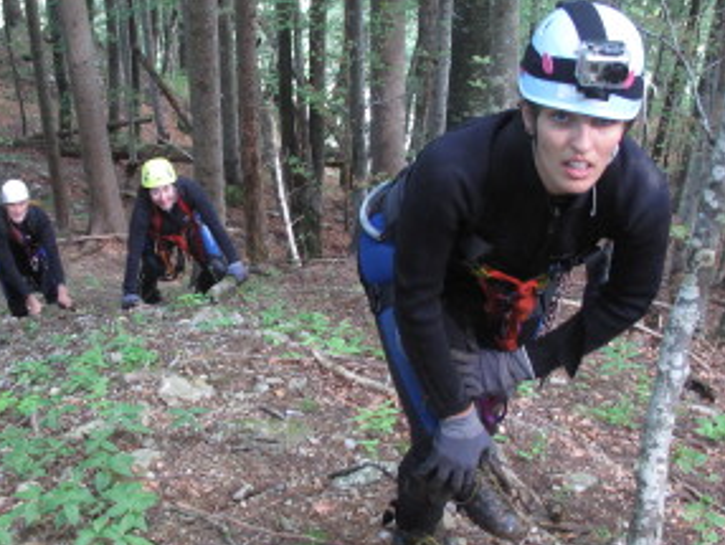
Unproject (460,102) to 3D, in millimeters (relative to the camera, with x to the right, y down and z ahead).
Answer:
(876, -1620, 8029)

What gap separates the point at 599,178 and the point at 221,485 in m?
2.80

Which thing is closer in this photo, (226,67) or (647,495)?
(647,495)

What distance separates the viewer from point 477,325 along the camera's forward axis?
3.36 m

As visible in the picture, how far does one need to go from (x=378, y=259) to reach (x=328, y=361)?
131 inches

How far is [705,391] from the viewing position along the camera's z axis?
7.64 m

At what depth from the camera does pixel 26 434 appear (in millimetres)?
5076

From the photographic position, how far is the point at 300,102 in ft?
53.2

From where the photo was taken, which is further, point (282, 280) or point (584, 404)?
point (282, 280)

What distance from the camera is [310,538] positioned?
4.14 meters

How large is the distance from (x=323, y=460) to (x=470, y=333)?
1.96 m

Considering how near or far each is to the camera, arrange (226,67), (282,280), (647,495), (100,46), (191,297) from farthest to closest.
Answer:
(100,46), (226,67), (282,280), (191,297), (647,495)

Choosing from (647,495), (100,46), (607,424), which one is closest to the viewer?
(647,495)

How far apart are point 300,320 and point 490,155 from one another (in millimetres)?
4949

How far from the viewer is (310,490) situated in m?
4.61

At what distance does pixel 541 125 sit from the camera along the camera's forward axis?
2.68 meters

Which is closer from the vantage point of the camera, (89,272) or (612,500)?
(612,500)

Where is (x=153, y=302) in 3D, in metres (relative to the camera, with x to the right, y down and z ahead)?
(-2.22, 0.33, 8.17)

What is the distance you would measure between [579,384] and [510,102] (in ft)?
8.34

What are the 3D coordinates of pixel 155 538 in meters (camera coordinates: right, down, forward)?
(-1.10, 1.41, 4.07)

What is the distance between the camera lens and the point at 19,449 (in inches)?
187

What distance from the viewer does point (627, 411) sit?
21.4 ft

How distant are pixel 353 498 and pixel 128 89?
1684cm
